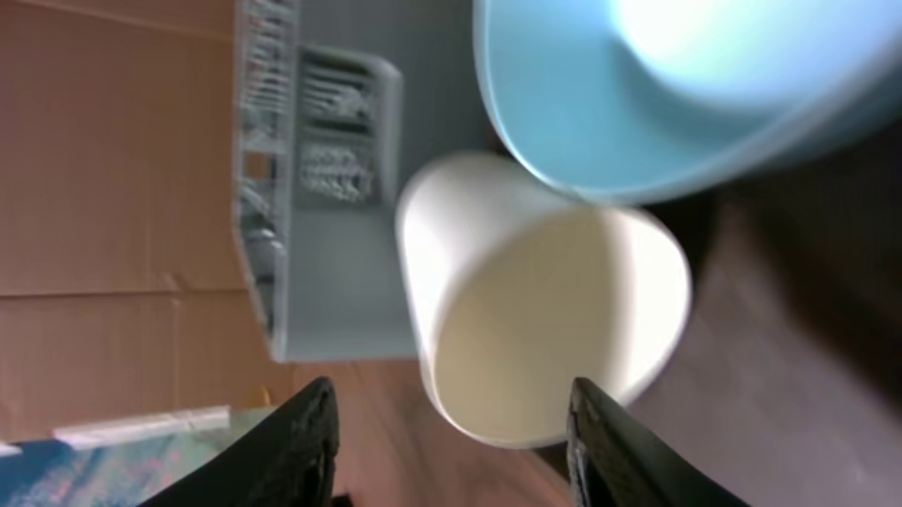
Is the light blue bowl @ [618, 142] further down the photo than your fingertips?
No
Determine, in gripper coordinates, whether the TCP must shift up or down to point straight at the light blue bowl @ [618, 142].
Up
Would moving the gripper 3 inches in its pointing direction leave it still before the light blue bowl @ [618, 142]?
No
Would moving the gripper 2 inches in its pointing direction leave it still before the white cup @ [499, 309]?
No
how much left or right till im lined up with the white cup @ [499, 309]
Right by 0.013 metres
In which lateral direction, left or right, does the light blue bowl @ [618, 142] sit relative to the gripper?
Right
